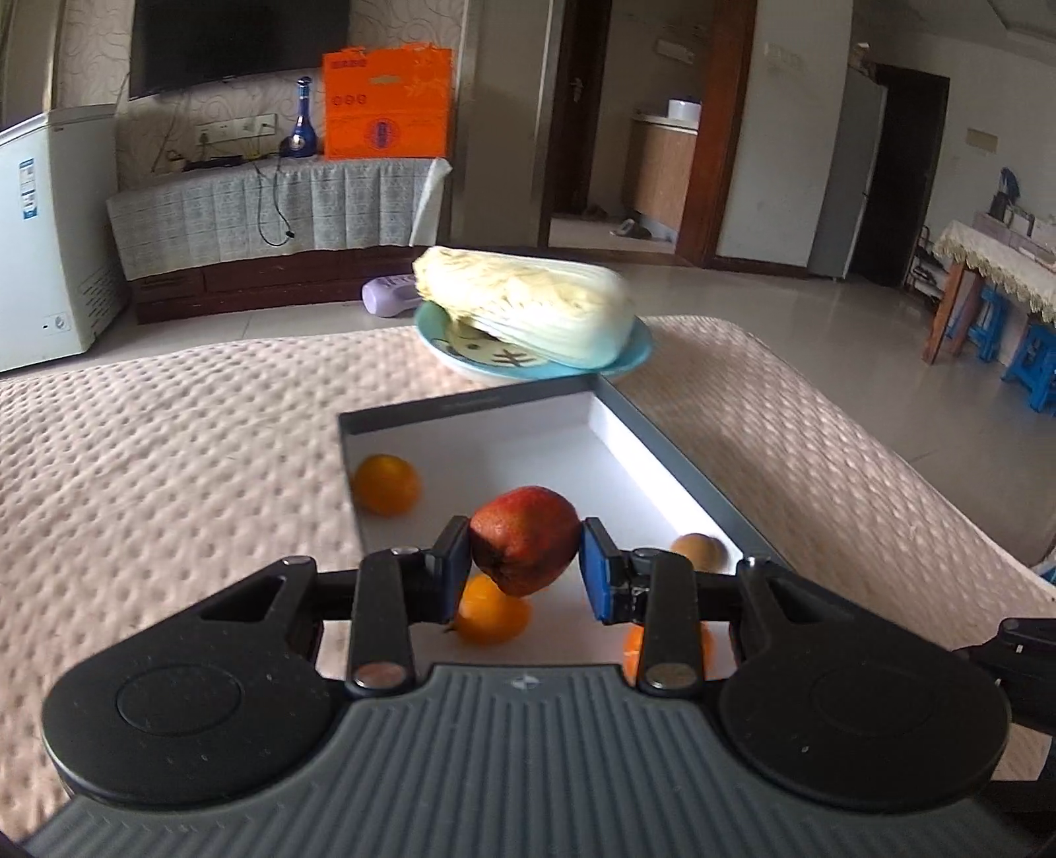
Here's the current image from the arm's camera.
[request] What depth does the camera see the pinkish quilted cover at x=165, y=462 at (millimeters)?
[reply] ~264 mm
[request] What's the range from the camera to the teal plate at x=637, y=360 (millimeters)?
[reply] ~377 mm
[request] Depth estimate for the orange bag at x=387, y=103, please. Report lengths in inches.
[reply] ~49.4 in
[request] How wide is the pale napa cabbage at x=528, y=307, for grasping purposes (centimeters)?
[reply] ~7.3 cm
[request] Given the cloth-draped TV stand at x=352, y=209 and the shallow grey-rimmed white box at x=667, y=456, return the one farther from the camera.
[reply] the cloth-draped TV stand
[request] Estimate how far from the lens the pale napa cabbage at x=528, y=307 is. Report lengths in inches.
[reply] ~14.7 in
